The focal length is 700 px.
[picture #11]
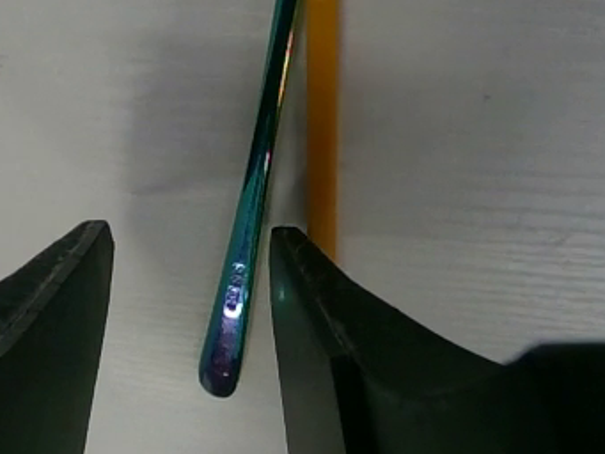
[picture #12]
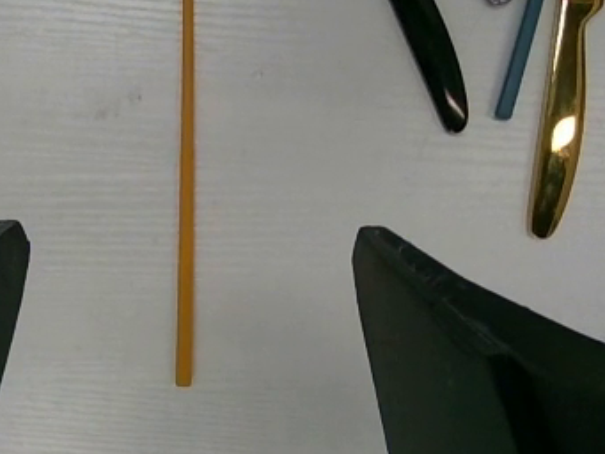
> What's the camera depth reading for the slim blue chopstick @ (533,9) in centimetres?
Around 30.0 cm
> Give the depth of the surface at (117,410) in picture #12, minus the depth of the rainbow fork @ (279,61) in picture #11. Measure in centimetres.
17.6 cm
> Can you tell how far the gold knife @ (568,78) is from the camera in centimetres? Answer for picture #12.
Around 30.8 cm
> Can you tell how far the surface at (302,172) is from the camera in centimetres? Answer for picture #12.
Around 30.2 cm
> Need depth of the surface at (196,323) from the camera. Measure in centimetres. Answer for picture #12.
Around 30.5 cm
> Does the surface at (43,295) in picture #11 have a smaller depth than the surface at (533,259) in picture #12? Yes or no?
Yes
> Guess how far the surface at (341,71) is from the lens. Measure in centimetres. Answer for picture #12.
Around 29.8 cm
